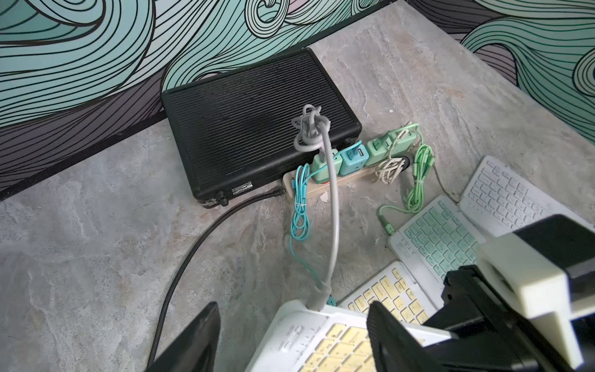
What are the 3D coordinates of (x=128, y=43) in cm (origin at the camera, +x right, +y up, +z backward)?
(-26.5, 22.0, -33.5)

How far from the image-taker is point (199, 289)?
0.31 metres

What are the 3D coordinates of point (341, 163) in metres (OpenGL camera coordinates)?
(0.075, 0.038, -0.322)

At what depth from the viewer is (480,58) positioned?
53.1 cm

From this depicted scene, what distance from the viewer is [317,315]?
0.13 metres

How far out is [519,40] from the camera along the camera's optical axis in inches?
20.20

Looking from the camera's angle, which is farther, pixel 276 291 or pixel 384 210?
pixel 384 210

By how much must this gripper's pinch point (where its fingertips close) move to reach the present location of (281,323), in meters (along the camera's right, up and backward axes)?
(-0.008, -0.025, -0.031)

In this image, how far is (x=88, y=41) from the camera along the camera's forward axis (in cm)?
30.5

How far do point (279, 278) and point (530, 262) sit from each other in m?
0.28

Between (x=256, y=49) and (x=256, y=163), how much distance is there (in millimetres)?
310

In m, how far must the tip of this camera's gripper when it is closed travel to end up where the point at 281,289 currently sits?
0.24

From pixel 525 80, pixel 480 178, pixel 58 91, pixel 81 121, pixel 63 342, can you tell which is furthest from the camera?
pixel 525 80

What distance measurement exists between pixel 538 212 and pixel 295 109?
0.48m

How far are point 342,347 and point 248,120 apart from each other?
31.3 cm

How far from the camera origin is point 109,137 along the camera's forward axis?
0.41 metres

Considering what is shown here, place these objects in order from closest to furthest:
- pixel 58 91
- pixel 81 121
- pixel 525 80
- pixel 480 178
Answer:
pixel 58 91, pixel 81 121, pixel 480 178, pixel 525 80

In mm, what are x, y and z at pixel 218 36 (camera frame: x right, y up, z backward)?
(-149, 284, -412)

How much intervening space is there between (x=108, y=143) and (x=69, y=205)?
4.88 inches

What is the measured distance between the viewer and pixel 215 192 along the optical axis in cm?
31.2

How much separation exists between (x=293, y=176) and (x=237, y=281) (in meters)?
0.18

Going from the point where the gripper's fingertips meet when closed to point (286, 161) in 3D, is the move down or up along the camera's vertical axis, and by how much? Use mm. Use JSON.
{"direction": "up", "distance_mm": 92}

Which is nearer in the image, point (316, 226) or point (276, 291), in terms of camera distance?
point (276, 291)

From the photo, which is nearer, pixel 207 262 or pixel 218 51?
pixel 207 262

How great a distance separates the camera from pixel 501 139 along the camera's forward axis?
447 mm

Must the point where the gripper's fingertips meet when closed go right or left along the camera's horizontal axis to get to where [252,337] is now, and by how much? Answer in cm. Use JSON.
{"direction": "left", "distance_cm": 5.9}

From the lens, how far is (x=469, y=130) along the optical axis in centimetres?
45.1
